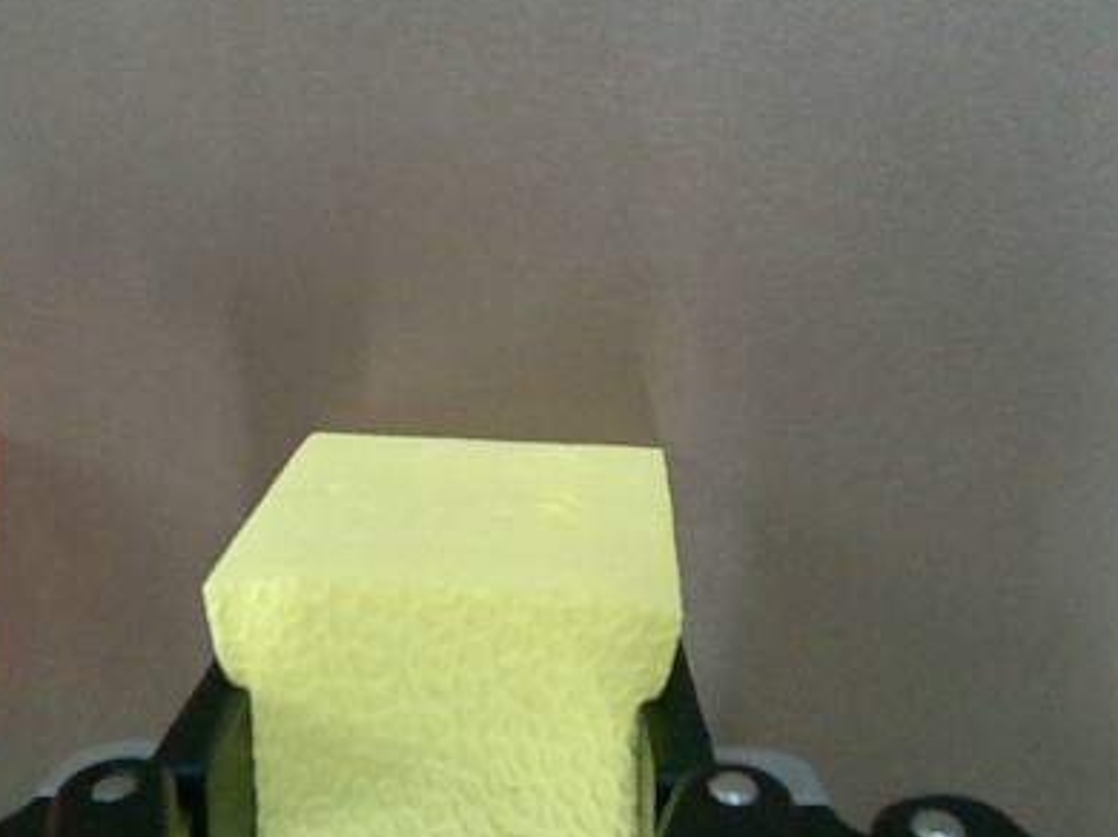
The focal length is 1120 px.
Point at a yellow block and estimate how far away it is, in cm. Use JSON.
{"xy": [445, 617], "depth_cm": 13.1}
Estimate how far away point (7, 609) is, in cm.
20.4
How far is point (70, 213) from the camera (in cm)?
19.0
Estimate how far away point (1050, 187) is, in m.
0.178
